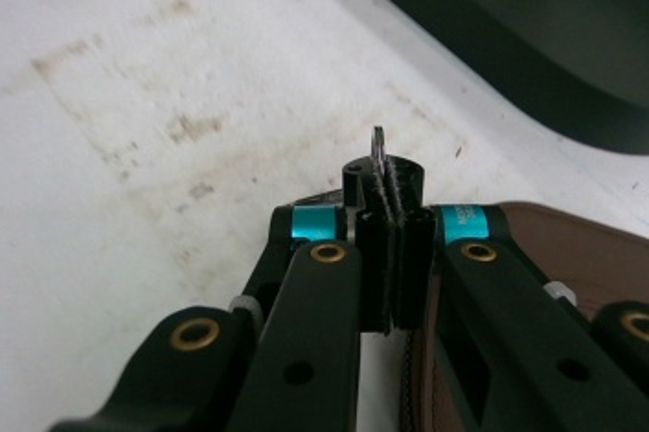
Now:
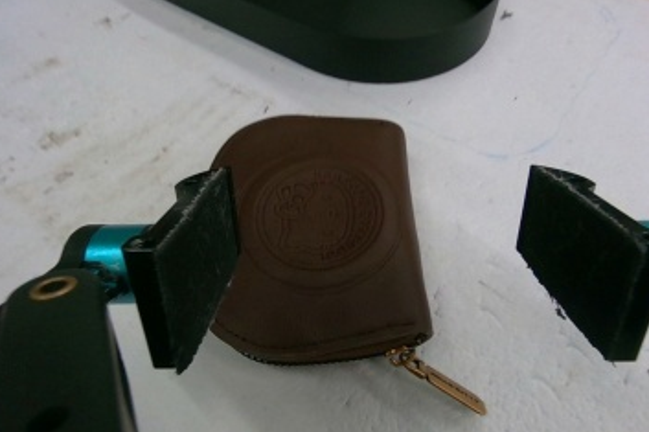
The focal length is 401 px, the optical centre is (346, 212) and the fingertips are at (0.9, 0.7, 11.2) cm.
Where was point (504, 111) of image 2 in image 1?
out of view
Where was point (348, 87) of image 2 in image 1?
[558, 143]
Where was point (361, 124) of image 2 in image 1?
[629, 244]
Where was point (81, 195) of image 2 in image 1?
[225, 227]
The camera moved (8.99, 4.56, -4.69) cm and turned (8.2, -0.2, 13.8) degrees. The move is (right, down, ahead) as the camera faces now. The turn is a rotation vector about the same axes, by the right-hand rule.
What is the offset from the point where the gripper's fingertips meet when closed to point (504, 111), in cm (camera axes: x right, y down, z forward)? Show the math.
Same point in image 1: out of view, so can't triangulate
Depth by eye ≈ 21.9 cm
Right of the camera = (x - centre x) · depth / focal length = (504 - 346) · 21.9 / 401 = 8.6 cm
Down from the camera = (y - centre y) · depth / focal length = (111 - 212) · 21.9 / 401 = -5.5 cm
Offset = (right, down, depth) - fingertips = (8.6, -5.5, 21.9) - (0.9, 0.7, 11.2) = (7.7, -6.2, 10.7) cm
Would the fingertips close on that exact spot? no
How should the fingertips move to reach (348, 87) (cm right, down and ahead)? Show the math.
Same point in image 1: (558, 143)
Lens distortion: small
Corrected for the turn = (558, 143) rotated by (-8.2, 0.2, -13.8) degrees = (540, 153)
Disparity in x = 540 - 348 = 192 px
Pixels from centre = 540 - 346 = 194 px
Depth = (focal length · move right - pixels from centre · move ahead) / disparity = (401 · 8.99 - 194 · (-4.69)) / 192 = (3604.99 - (-909.86)) / 192 = 4514.85 / 192 = 23.5 cm
Right of the camera = (x - centre x) · depth / focal length = (348 - 346) · 23.5 / 401 = 0.1 cm
Down from the camera = (y - centre y) · depth / focal length = (87 - 212) · 23.5 / 401 = -7.3 cm
Offset = (right, down, depth) - fingertips = (0.1, -7.3, 23.5) - (0.9, 0.7, 11.2) = (-0.8, -8.0, 12.3) cm
Would the fingertips close on that exact spot? no
